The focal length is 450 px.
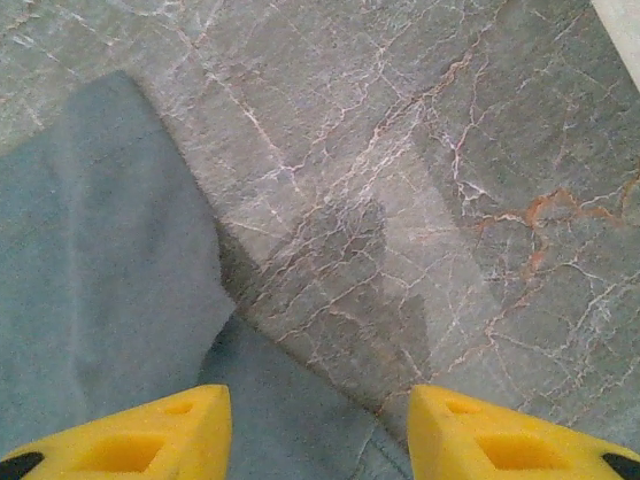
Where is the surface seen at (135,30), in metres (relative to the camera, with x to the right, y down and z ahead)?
(-0.060, -0.068, 0.144)

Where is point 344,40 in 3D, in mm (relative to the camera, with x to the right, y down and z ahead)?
(8, -63, 141)

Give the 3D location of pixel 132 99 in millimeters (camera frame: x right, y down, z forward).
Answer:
(-61, -46, 144)

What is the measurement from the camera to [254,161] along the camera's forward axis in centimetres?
14.3

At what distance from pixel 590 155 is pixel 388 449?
0.11m

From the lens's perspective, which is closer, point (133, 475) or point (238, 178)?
point (133, 475)

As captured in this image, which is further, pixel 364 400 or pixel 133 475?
pixel 364 400

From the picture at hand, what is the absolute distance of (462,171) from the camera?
13.9 centimetres

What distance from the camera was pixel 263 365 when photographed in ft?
0.47

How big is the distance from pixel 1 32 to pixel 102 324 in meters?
0.10

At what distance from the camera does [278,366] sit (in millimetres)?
142

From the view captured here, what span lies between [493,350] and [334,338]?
0.05 meters

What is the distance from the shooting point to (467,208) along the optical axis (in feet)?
0.46

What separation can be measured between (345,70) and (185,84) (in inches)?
2.02

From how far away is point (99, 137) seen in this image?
14.5 centimetres

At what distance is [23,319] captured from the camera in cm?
14.6

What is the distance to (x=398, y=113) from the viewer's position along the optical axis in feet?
0.46

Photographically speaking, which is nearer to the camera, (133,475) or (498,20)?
(133,475)

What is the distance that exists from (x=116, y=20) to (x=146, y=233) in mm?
70

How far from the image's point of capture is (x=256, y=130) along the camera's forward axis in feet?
0.47

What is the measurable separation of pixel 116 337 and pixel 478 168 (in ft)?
0.42
